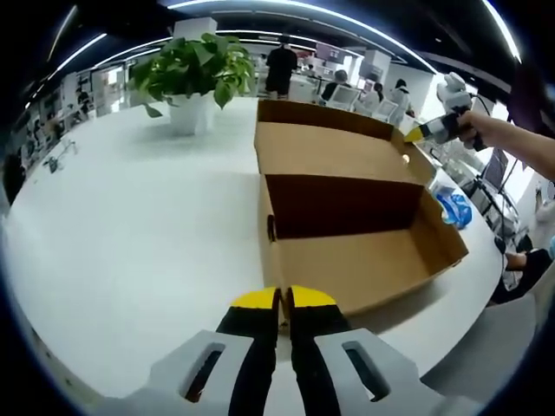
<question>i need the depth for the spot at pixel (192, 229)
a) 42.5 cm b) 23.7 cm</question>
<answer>b)</answer>
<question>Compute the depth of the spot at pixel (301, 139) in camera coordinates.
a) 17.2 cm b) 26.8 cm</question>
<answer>b)</answer>
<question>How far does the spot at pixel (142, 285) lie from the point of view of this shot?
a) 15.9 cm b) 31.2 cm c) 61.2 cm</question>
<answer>a)</answer>
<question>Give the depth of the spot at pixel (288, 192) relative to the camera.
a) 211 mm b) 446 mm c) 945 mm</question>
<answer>a)</answer>
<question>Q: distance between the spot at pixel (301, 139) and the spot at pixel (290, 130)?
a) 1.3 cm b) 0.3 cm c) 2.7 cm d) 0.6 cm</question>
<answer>c)</answer>
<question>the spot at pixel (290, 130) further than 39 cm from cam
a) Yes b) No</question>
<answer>b)</answer>
